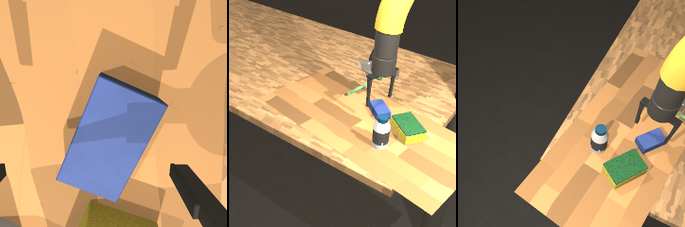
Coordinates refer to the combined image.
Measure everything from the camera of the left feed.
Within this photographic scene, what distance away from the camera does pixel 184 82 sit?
0.461 feet

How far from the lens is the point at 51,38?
13.1 centimetres

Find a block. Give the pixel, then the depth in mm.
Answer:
[111, 137], 121 mm

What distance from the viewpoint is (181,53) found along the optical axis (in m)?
0.135

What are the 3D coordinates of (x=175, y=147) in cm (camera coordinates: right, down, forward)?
(5.0, 2.8, 15.5)

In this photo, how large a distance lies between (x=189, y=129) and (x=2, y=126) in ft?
0.488

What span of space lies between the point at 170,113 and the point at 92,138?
0.065 metres

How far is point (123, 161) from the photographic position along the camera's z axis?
0.126 m

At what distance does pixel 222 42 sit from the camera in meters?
0.133

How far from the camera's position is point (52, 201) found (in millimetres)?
169

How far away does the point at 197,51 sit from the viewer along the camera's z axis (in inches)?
5.30

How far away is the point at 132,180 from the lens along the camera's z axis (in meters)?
0.163

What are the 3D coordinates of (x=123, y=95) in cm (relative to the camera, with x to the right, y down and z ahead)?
(0.6, -1.1, 11.4)

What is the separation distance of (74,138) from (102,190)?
0.142 feet

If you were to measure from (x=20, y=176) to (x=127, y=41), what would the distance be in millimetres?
142
